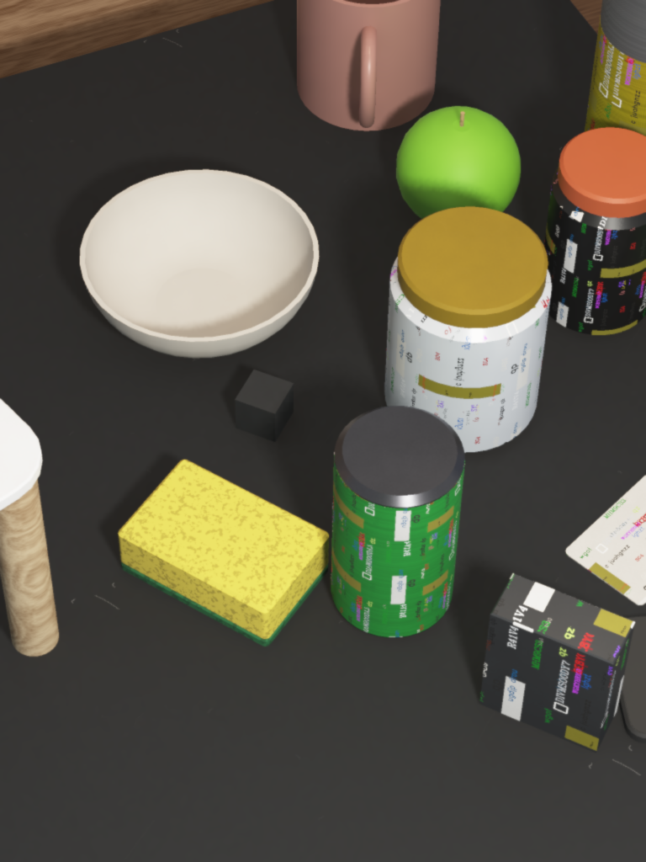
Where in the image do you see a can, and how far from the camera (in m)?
(395, 520), 1.120 m

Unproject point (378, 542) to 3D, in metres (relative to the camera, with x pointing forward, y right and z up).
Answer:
(1.137, 0.028, -0.056)

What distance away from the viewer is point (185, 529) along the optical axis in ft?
3.961

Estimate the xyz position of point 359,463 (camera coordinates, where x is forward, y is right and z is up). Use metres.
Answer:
(1.124, 0.018, -0.016)

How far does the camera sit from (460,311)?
1.196 meters

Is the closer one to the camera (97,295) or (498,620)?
(498,620)

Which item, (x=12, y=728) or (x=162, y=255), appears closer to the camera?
(x=12, y=728)

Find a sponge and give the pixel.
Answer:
(225, 551)

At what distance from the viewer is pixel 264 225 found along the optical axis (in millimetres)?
1370

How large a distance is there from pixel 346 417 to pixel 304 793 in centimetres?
25.0

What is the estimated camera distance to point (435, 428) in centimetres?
113.9

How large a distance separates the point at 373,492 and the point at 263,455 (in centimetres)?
18.1

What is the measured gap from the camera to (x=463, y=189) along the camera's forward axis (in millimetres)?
1352

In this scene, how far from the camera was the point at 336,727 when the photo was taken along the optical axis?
3.833ft

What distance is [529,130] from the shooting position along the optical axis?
146.0cm

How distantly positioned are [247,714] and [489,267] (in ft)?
0.894

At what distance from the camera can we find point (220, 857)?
1.119 metres

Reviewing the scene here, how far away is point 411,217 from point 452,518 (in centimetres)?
32.0

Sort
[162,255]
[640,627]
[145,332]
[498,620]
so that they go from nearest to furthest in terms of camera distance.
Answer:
[498,620]
[640,627]
[145,332]
[162,255]
